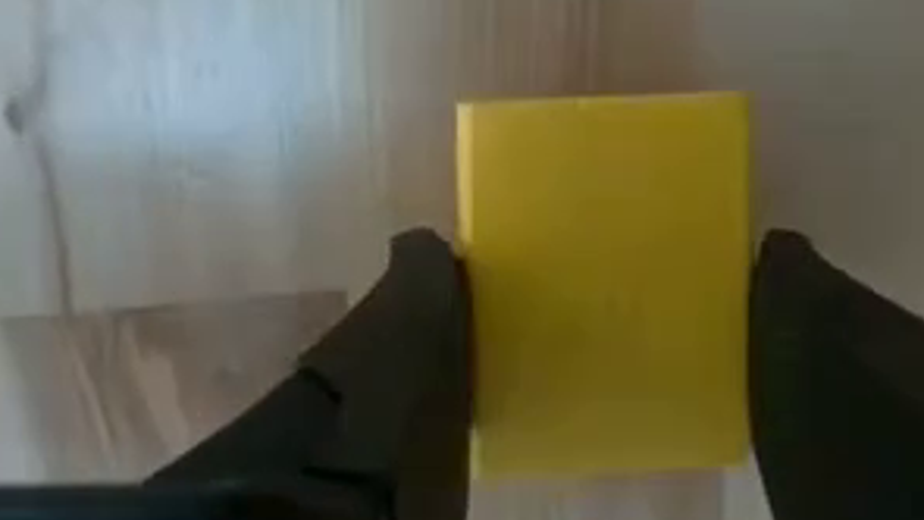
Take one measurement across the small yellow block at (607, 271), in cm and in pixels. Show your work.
True size: about 3.7 cm
Edges: (601, 99), (614, 471)
Apparent size = sqrt((614 - 601)^2 + (471 - 99)^2) = 372 px
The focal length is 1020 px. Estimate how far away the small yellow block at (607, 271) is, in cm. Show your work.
Depth = focal length * true size / apparent size = 1020 * 3.7 / 372 = 10.1 cm
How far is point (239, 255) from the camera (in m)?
0.12
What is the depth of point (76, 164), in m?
0.12
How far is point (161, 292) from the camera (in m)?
0.12
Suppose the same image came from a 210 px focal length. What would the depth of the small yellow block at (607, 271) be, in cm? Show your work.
Depth = focal length * true size / apparent size = 210 * 3.7 / 372 = 2.1 cm
